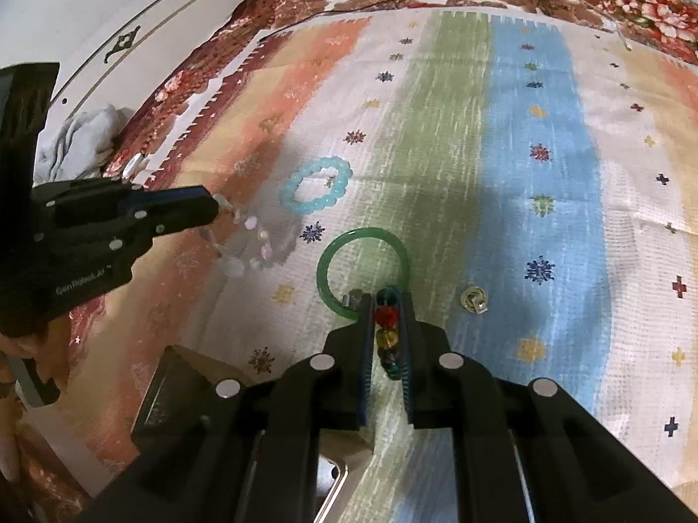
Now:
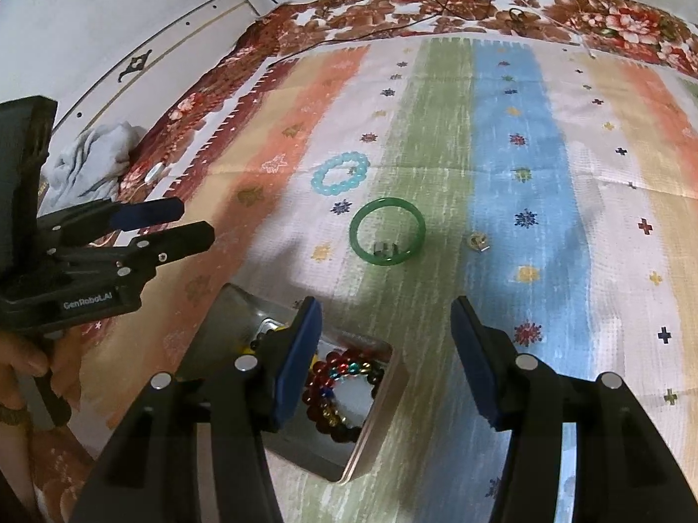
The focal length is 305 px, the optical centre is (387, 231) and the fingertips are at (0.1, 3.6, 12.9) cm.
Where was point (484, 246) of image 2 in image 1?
[482, 307]
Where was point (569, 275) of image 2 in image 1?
[581, 361]
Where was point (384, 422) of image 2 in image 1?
[346, 495]
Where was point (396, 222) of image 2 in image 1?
[375, 263]
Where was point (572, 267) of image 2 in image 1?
[587, 350]
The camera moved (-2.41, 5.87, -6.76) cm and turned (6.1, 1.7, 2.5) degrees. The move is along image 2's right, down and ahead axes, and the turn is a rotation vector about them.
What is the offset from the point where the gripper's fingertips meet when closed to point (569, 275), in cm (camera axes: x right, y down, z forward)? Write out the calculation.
Same point in image 1: (581, 361)
Lens distortion: too large to triangulate
Depth ≈ 22.3 cm
Right of the camera ≈ 15.4 cm
Down from the camera ≈ 3.8 cm
Offset = (right, down, depth) − fingertips = (15.4, 3.8, 22.3) − (0.1, 3.6, 12.9) = (15.3, 0.2, 9.4) cm
Between the fingers? no
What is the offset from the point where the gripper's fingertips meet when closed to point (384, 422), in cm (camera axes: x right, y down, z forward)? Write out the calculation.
Same point in image 1: (346, 495)
Lens distortion: too large to triangulate
Depth ≈ 17.0 cm
Right of the camera ≈ -0.2 cm
Down from the camera ≈ 12.5 cm
Offset = (right, down, depth) − fingertips = (-0.2, 12.5, 17.0) − (0.1, 3.6, 12.9) = (-0.3, 8.9, 4.1) cm
Between the fingers? no
